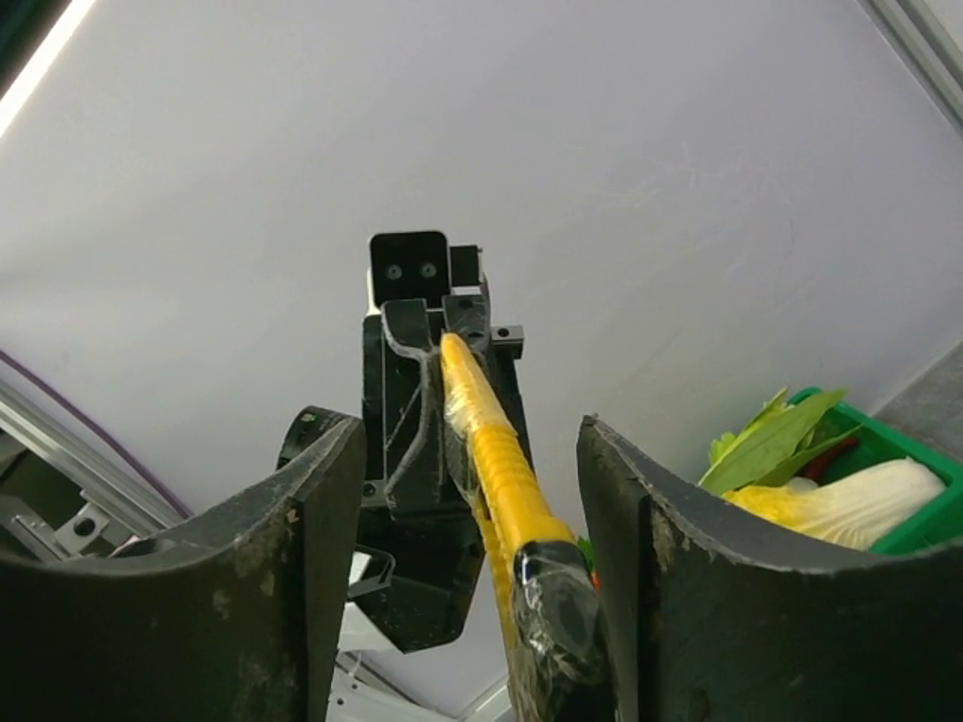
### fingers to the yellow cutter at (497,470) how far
0.039 meters

